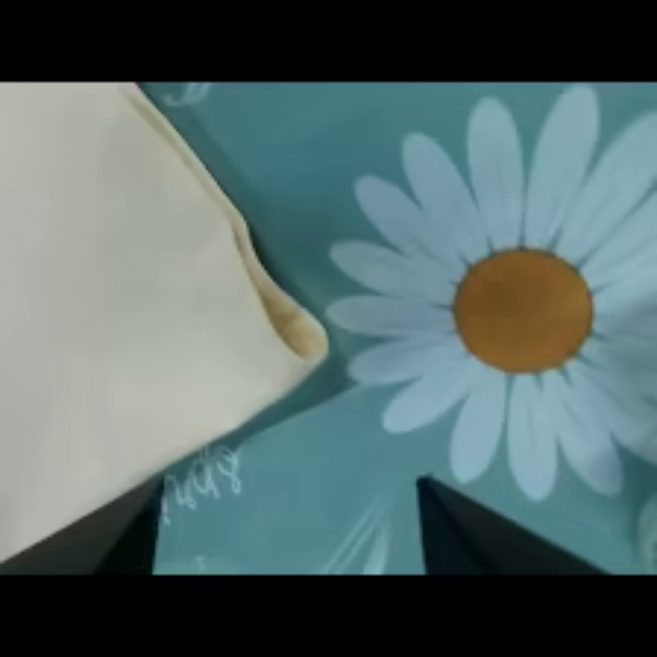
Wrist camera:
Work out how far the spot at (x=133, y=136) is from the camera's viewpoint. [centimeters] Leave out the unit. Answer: 25
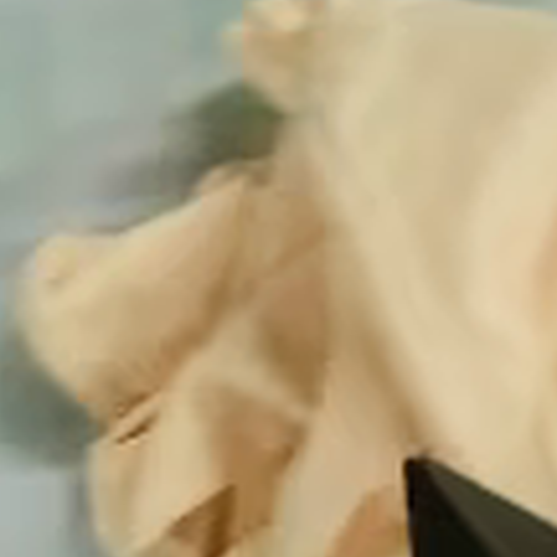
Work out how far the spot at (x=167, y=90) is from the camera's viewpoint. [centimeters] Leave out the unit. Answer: 36
